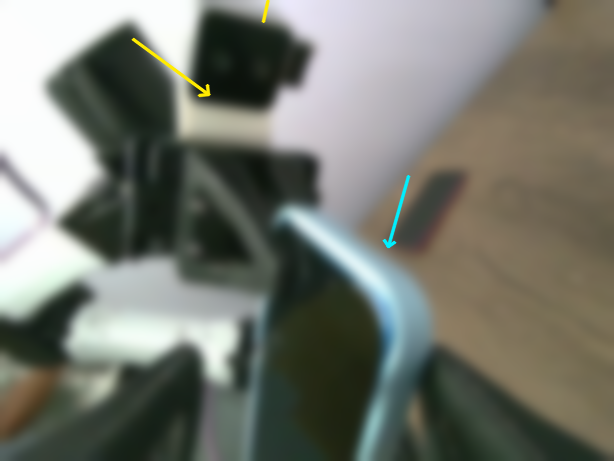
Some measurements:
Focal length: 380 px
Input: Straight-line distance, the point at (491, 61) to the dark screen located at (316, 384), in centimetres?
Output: 81.0 cm.
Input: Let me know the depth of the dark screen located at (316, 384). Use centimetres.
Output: 10.5 cm.
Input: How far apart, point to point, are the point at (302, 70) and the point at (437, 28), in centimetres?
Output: 62.6 cm.
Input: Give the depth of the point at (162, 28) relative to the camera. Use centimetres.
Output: 56.9 cm.
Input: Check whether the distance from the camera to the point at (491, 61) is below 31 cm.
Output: No.
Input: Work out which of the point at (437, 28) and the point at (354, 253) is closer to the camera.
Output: The point at (354, 253).
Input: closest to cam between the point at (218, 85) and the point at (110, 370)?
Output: The point at (218, 85).
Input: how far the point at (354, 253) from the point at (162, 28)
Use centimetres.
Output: 61.6 cm.
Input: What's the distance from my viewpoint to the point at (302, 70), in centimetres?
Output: 18.2 cm.
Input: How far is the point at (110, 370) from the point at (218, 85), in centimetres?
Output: 133.4 cm.
